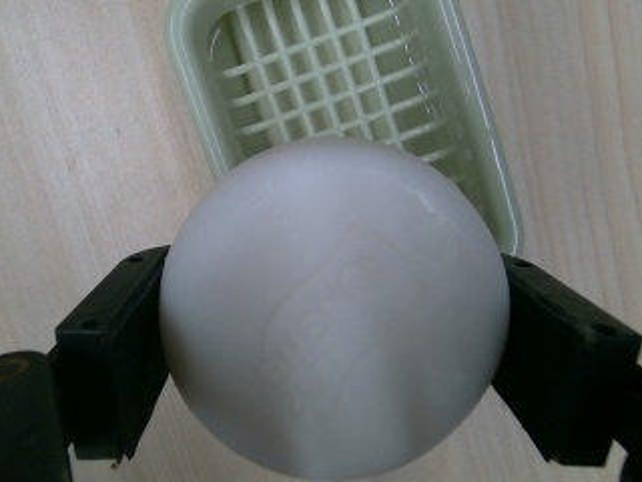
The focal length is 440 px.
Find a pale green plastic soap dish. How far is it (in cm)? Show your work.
Location: (301, 69)
Opposite edges: (197, 126), (492, 126)
Span in the image = 492 - 197 = 295 px
Real span ≈ 8.9 cm
Distance from the camera = focal length · real span / span in the image = 440 · 8.9 / 295 = 13.3 cm
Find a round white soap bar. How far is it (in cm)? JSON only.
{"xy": [336, 292], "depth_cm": 6.6}
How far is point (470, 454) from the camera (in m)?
0.180
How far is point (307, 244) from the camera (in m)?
0.066
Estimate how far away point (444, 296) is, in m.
0.068
